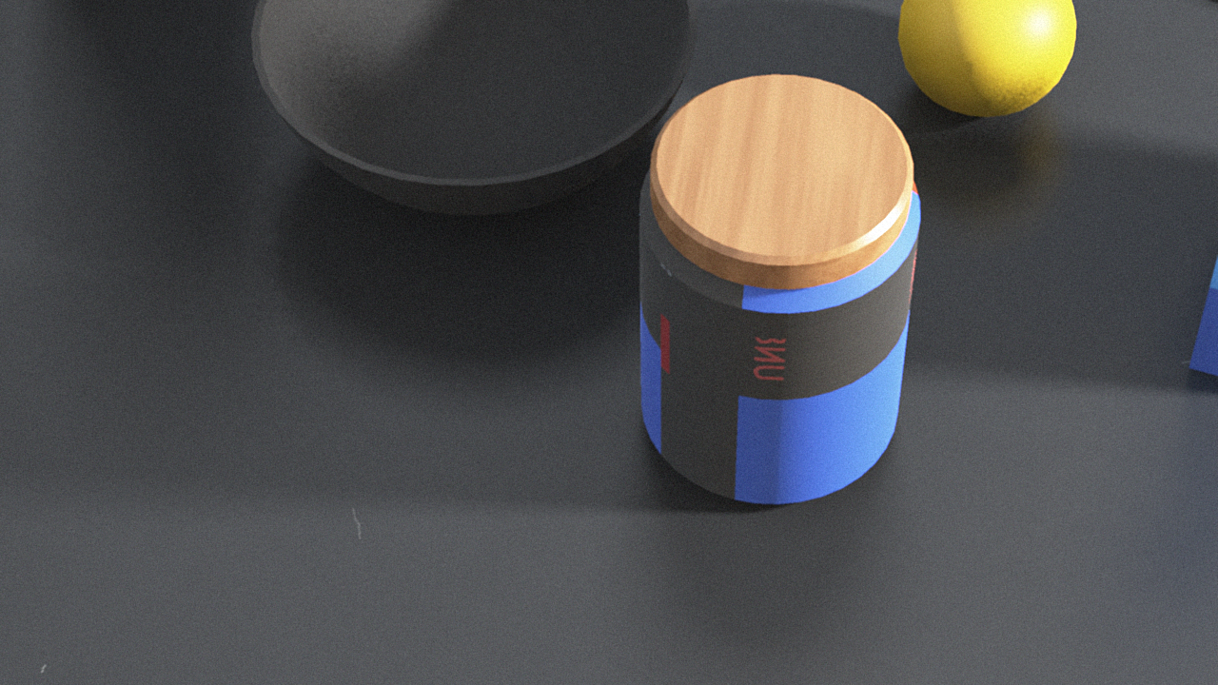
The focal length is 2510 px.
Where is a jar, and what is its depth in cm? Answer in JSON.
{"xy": [775, 286], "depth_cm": 76.4}
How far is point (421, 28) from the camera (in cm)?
98.8
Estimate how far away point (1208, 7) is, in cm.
100.4
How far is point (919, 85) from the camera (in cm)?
95.2
